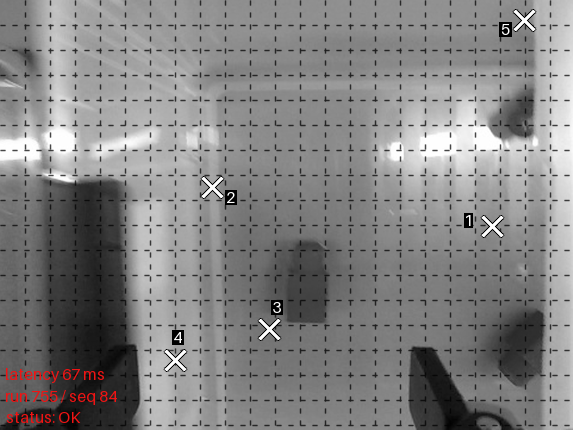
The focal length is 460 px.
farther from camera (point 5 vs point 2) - Point 2.
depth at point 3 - 37.9cm.
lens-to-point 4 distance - 37.0cm.
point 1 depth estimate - 36.7cm.
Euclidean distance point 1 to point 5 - 16.0cm.
